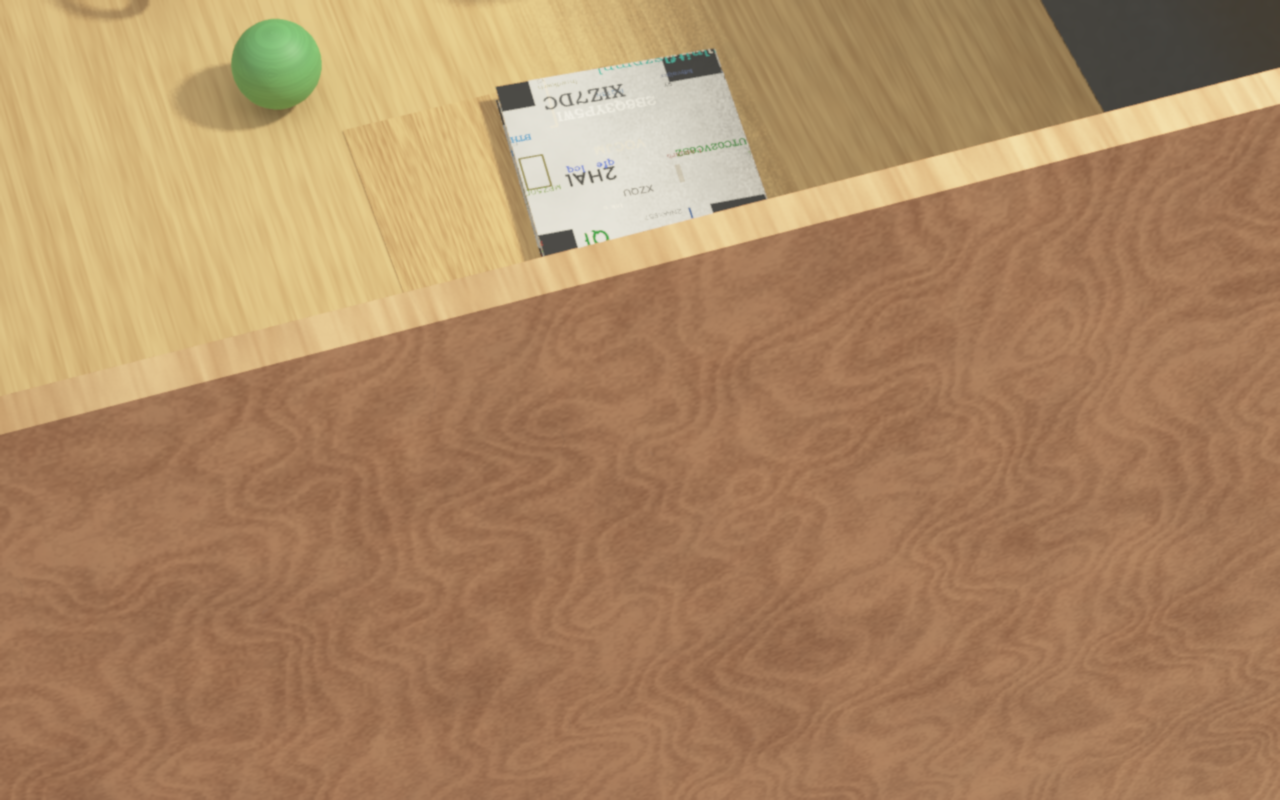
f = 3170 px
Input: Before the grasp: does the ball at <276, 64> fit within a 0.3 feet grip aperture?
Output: yes
